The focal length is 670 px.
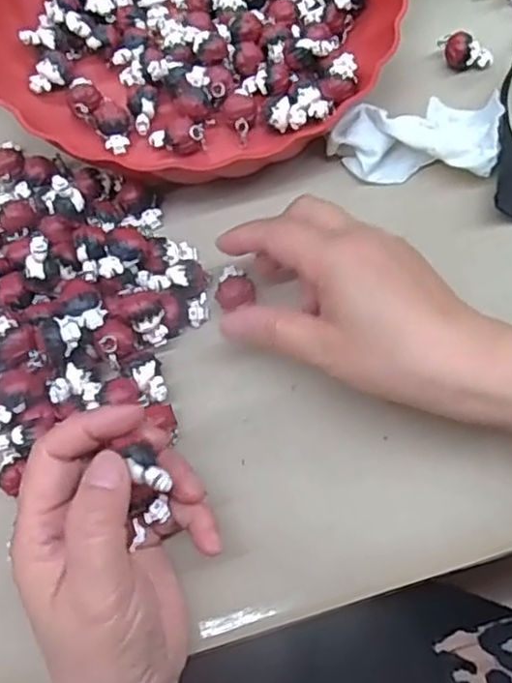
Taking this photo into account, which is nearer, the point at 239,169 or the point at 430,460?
the point at 430,460

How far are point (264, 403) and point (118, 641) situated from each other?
0.13m

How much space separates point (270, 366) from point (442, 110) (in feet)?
0.57

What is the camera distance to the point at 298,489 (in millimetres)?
325

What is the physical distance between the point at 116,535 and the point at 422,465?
0.15 metres

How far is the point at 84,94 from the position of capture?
1.301ft

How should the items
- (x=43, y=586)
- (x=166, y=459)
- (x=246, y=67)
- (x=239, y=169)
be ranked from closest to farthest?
1. (x=43, y=586)
2. (x=166, y=459)
3. (x=239, y=169)
4. (x=246, y=67)

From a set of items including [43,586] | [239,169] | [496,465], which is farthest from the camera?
[239,169]

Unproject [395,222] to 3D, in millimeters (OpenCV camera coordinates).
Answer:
(78, -67, 372)

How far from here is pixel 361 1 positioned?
40.6cm

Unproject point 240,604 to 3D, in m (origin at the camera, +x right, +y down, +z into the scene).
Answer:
(-0.007, 0.121, 0.312)

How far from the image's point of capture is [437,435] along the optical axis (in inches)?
12.79

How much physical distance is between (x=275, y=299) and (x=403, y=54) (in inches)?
7.41

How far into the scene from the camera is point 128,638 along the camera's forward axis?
0.25 m

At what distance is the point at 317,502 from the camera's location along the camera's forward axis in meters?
0.32

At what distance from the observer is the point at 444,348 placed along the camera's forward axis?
0.892 feet

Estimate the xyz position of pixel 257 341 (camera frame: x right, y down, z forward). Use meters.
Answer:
(0.001, 0.000, 0.317)

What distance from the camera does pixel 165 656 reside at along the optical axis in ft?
0.88

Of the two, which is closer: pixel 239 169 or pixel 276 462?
pixel 276 462

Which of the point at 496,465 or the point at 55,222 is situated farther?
the point at 55,222

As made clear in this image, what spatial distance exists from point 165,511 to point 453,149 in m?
0.24

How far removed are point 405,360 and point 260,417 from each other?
0.09 meters

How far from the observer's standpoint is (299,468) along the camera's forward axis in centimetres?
32.8
